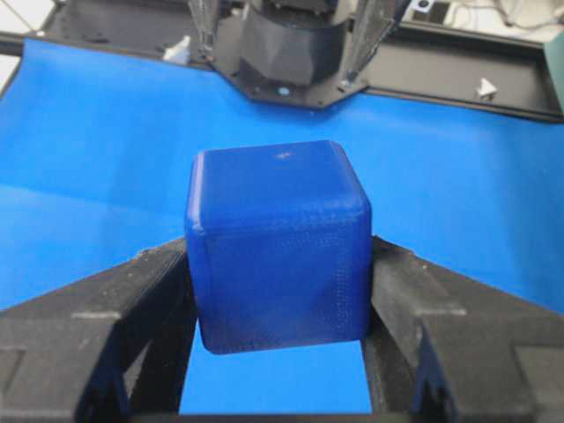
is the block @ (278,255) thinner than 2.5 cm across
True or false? false
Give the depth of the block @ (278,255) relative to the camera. Its depth is about 4.7 in.
